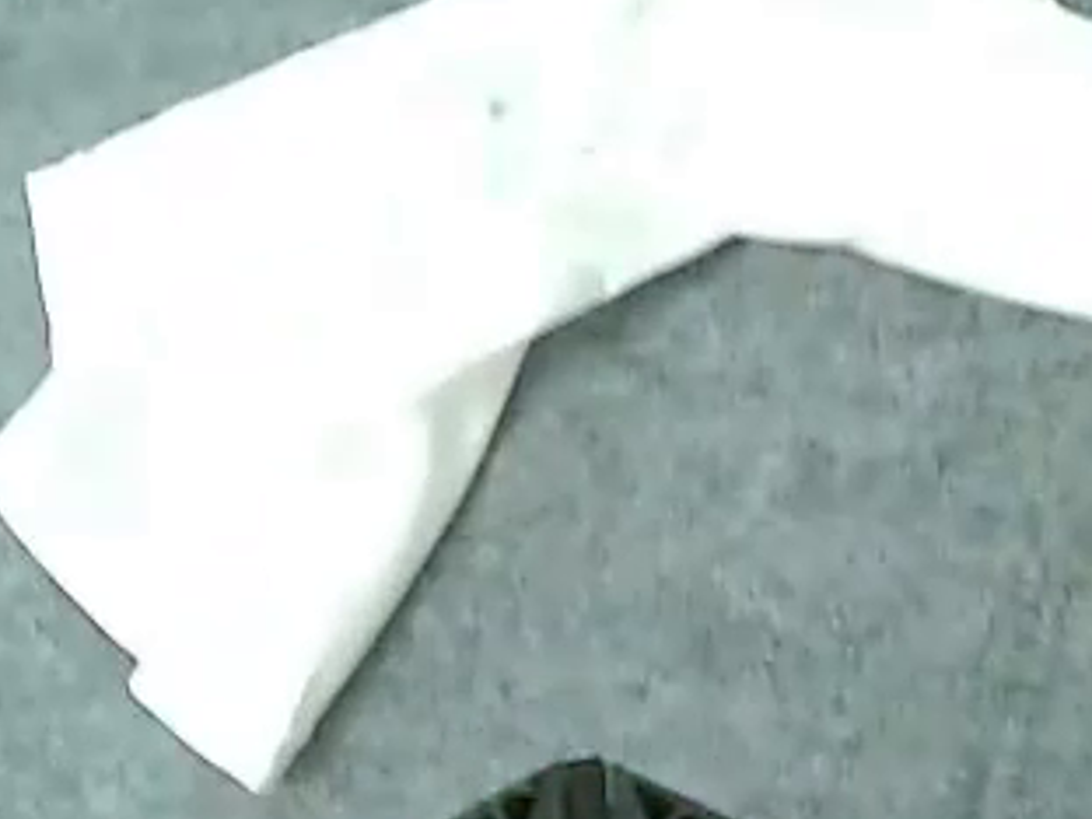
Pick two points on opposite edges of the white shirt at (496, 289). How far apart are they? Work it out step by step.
Actual size: about 28.2 cm
Endpoints: (12, 528), (1064, 11)
Size in the image = sqrt((1064 - 12)^2 + (528 - 11)^2) = 1172 px
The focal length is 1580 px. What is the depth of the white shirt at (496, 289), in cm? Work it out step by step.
Distance = focal length * actual size / size in the image = 1580 * 28.2 / 1172 = 38.0 cm
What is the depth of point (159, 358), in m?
0.38
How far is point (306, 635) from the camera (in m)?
0.36
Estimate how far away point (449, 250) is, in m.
0.38
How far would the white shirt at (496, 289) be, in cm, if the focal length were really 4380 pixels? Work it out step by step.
Distance = focal length * actual size / size in the image = 4380 * 28.2 / 1172 = 105.4 cm
